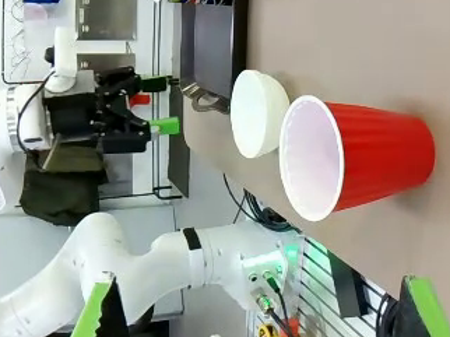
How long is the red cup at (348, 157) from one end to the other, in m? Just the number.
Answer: 0.127
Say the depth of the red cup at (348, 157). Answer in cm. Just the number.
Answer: 35.1
